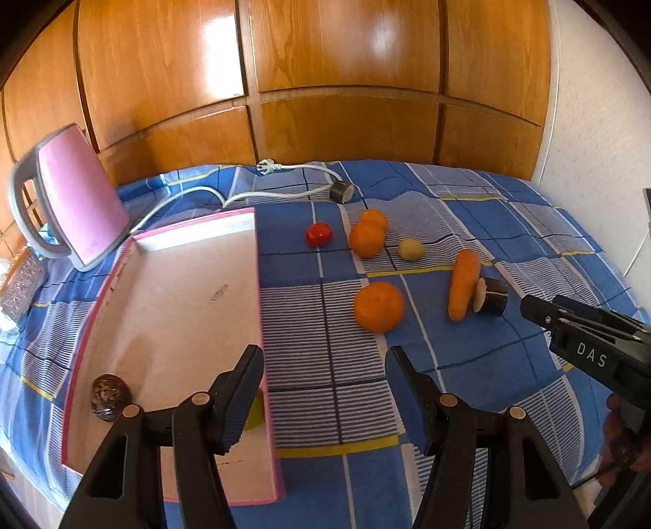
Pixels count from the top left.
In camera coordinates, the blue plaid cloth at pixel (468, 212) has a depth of 33 centimetres.
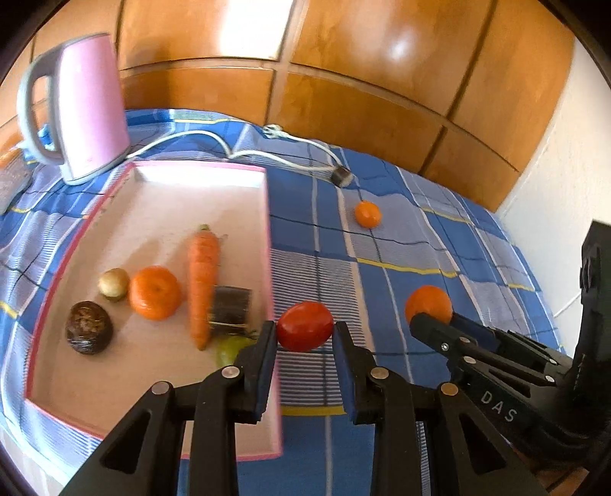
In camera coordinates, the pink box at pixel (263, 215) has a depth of 22 centimetres.
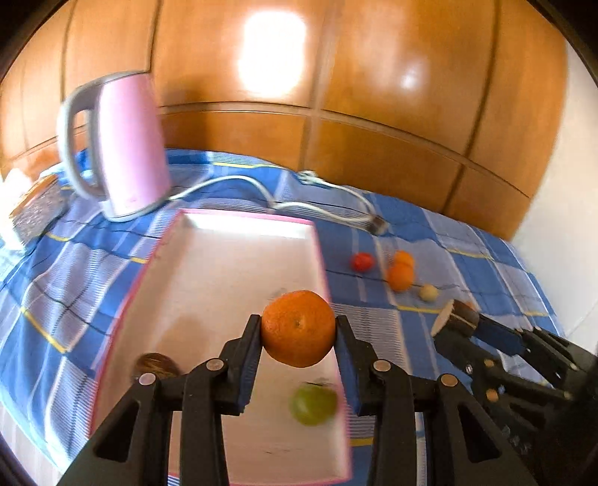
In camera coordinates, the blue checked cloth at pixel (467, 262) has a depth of 36 centimetres.
